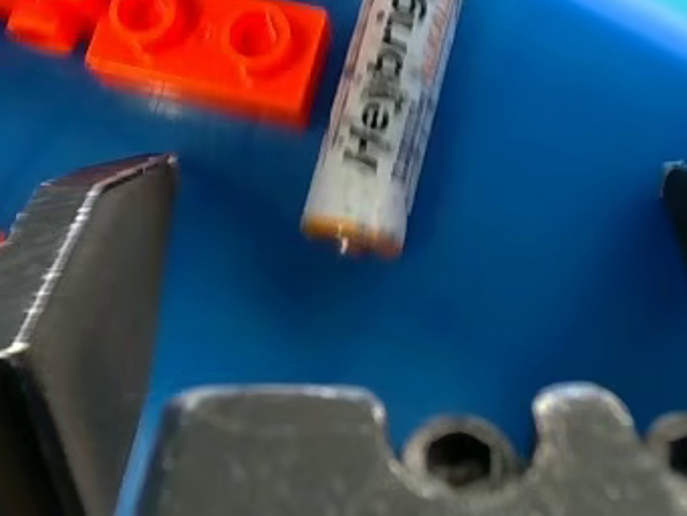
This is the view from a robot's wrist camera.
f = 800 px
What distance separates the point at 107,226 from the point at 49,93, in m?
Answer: Somewhere around 0.05 m.
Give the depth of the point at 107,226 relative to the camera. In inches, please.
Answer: Maybe 3 in.
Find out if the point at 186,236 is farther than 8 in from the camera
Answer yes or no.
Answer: No.
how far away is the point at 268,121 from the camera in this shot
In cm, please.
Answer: It's 11 cm away.
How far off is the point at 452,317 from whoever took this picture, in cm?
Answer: 11 cm.
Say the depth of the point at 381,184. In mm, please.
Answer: About 101 mm.
